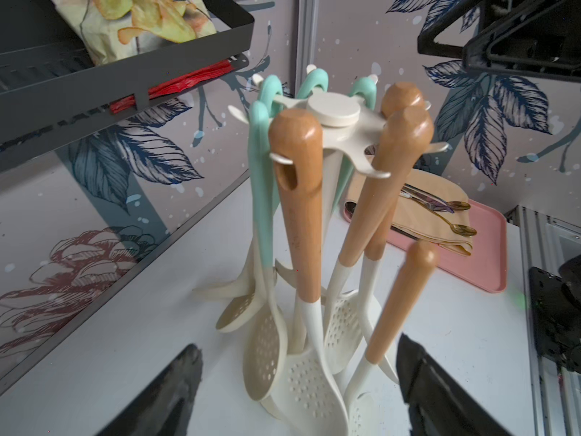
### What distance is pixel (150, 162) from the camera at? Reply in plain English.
Looking through the camera, pixel (150, 162) is about 0.50 m away.

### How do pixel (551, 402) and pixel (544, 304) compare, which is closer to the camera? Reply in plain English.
Comparing pixel (551, 402) and pixel (544, 304), the smaller distance from the camera belongs to pixel (551, 402).

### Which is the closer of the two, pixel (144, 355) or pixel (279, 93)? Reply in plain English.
Measured from the camera, the closer of pixel (144, 355) and pixel (279, 93) is pixel (279, 93).

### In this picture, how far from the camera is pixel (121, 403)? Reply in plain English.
Along the camera's viewing axis, pixel (121, 403) is 0.37 m out.

